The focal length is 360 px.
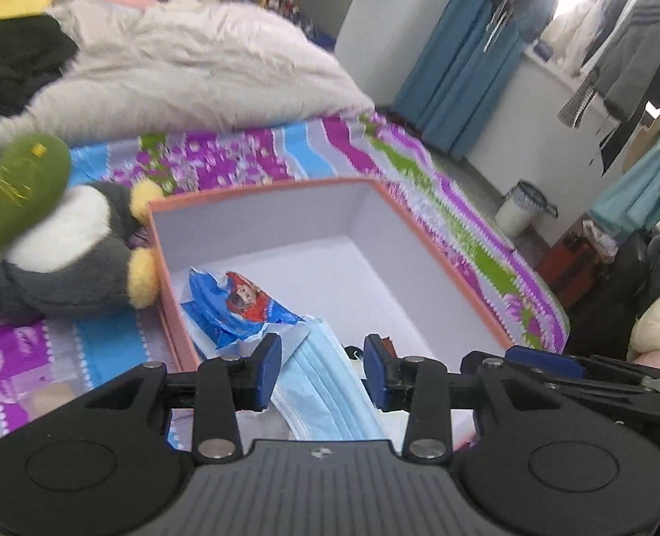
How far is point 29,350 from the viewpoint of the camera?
0.28 metres

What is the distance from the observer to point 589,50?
0.95 meters

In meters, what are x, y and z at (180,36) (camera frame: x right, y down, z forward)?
(-0.389, -0.604, 0.731)

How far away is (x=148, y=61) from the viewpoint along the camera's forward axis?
58.5 cm

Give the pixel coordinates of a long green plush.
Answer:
(13, 197)

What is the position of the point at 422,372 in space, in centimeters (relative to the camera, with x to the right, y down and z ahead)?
(2.7, 3.0, 9.8)

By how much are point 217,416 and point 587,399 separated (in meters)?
0.14

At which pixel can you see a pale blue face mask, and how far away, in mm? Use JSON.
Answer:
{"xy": [324, 389], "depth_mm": 329}

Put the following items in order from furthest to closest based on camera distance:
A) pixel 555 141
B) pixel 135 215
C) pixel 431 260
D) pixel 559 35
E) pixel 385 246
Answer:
pixel 555 141 → pixel 559 35 → pixel 385 246 → pixel 431 260 → pixel 135 215

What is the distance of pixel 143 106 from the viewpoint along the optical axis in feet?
1.59

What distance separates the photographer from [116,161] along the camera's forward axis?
0.48 m

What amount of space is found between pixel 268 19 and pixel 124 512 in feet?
4.47

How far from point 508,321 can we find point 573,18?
136.3cm

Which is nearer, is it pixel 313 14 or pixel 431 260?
pixel 431 260

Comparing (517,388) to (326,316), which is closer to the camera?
(517,388)

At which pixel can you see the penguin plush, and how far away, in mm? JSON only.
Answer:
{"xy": [75, 250], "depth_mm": 283}

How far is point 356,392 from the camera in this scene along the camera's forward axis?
0.32m

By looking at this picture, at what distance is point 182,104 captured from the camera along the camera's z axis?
527 millimetres

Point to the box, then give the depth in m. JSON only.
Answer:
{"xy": [275, 188], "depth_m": 0.414}

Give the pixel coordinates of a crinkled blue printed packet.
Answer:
(238, 307)

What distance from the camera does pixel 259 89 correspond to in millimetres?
685

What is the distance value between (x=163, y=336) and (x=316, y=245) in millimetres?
261
